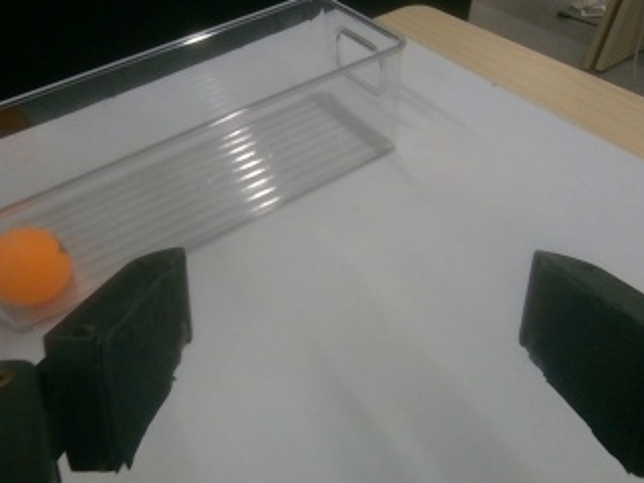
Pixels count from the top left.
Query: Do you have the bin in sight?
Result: yes
